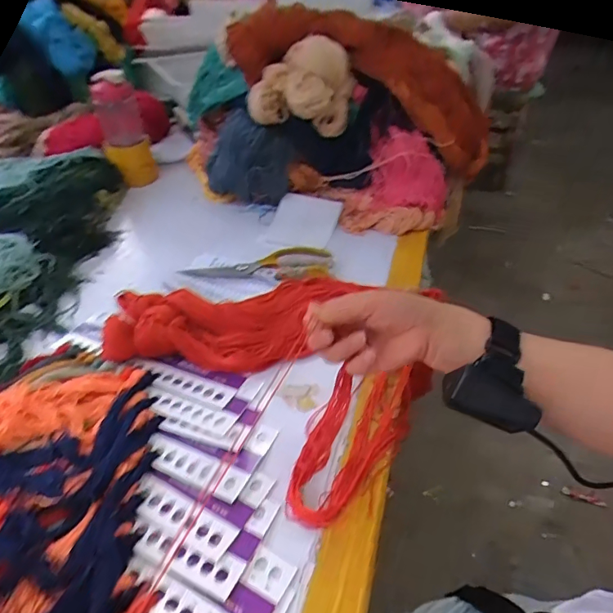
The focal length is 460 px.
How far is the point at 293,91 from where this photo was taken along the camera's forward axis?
0.72 m

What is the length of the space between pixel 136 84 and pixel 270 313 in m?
1.28

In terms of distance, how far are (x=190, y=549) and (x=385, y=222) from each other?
56.7cm

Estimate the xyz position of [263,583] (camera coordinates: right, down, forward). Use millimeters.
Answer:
(-33, 213, 355)

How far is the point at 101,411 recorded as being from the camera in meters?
0.47

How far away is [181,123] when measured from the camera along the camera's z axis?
116.8cm

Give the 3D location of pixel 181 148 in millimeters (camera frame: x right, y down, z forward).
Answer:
(-295, -375, 1094)

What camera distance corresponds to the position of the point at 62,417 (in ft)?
1.46

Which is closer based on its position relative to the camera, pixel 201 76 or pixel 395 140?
pixel 395 140

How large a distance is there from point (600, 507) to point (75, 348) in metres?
1.19

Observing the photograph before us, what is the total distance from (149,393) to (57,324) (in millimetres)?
198

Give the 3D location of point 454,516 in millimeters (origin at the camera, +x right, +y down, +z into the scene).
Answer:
(357, 505, 1112)

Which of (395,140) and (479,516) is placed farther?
(479,516)

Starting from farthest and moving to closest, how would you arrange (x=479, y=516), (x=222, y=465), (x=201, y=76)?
(x=479, y=516), (x=201, y=76), (x=222, y=465)

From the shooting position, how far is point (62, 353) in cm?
54.3

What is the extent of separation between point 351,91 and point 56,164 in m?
0.53

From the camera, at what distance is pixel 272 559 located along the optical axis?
37.0 centimetres

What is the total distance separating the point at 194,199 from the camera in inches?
33.95

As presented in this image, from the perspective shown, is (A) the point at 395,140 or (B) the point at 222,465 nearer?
(B) the point at 222,465

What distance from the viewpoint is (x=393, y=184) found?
2.565 feet

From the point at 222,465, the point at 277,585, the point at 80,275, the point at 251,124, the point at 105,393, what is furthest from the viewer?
the point at 251,124

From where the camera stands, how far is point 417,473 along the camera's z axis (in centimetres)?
114.6

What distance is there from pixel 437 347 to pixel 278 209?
0.50 meters
